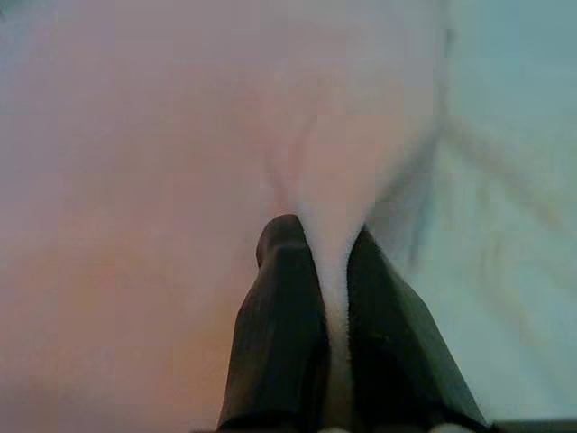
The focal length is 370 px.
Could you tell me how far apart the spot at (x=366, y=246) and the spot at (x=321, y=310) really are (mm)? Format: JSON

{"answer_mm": 17}

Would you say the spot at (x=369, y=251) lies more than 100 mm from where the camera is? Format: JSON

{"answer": false}

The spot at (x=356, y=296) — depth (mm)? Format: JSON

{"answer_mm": 62}

